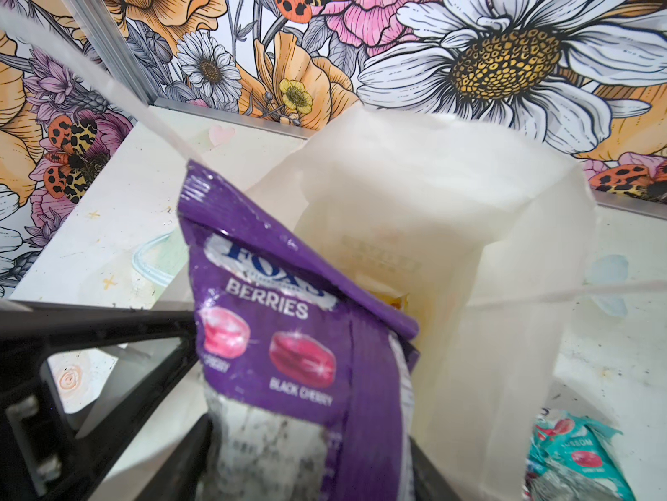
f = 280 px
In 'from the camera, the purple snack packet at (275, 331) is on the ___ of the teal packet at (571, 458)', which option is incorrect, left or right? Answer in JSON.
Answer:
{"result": "right"}
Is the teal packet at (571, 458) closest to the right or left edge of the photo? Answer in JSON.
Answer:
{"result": "right"}
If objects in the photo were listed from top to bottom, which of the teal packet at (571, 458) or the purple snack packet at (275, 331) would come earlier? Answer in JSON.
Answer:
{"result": "the purple snack packet"}
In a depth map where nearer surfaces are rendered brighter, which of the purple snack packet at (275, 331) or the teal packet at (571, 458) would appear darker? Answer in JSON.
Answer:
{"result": "the teal packet"}
